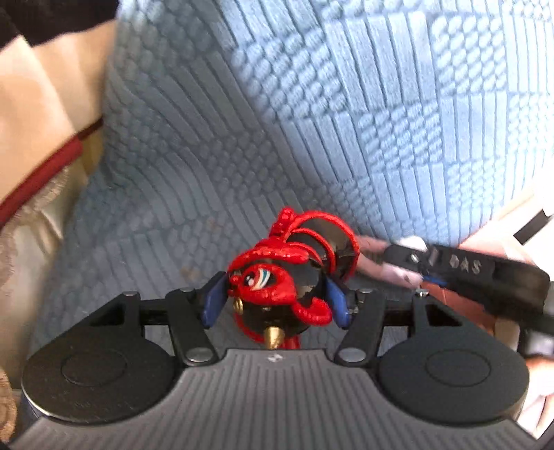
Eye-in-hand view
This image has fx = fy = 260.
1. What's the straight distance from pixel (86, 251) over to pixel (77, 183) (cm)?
Around 5.3 cm.
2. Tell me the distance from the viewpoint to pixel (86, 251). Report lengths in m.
Estimated at 0.148 m.
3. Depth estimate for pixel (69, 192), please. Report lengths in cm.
Somewhere near 14.8 cm.
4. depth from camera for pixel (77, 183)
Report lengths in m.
Pixel (77, 183) sits about 0.153 m away.
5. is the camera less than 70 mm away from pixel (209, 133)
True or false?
False
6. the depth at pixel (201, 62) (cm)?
Pixel (201, 62) sits about 12.2 cm away.
